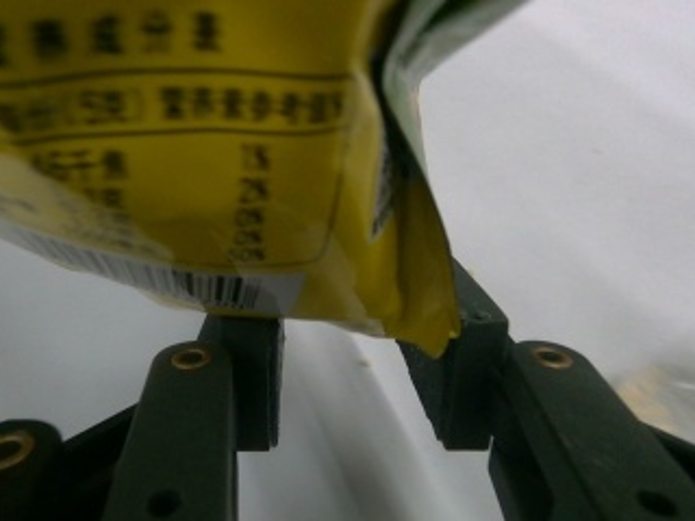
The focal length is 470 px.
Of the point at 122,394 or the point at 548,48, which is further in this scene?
the point at 548,48

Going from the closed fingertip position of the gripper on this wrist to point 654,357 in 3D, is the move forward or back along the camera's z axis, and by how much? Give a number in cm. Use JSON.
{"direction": "forward", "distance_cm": 2.4}

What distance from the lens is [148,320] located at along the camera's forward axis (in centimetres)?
13.1

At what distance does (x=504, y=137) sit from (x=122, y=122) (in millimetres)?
178

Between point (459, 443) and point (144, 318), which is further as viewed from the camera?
point (144, 318)

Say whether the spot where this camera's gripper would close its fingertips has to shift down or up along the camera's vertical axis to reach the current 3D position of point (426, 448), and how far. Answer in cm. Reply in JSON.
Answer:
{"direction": "down", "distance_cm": 3.7}

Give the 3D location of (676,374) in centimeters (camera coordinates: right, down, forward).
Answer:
(8.8, 3.1, 13.4)

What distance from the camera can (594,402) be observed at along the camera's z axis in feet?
0.213

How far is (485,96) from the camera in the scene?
0.705ft

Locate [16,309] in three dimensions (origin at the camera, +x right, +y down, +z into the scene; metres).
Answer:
(-0.097, 0.014, 0.129)

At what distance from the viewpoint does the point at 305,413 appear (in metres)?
0.118

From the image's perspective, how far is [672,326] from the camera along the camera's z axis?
14.4cm

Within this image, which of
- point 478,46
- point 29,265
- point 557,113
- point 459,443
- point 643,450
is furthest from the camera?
point 478,46

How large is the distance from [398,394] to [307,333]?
0.097 feet

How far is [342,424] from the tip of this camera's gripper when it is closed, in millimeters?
33

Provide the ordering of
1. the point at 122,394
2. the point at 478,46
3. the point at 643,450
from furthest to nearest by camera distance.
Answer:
the point at 478,46, the point at 122,394, the point at 643,450

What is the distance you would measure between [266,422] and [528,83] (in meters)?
0.205

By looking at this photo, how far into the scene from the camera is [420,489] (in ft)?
0.359

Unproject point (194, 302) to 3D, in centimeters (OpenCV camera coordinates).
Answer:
(-2.3, 0.6, 7.0)

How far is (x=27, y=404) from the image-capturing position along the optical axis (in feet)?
0.368

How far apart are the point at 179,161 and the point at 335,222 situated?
1.9 centimetres

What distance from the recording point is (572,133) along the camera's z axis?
200 millimetres

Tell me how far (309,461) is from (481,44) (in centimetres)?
21.8

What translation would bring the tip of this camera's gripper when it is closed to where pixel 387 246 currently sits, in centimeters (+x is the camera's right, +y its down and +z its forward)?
(0.7, -1.0, -4.8)

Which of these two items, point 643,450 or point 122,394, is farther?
point 122,394

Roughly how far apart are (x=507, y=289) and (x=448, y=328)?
0.081m

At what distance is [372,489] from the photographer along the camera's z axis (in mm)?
108
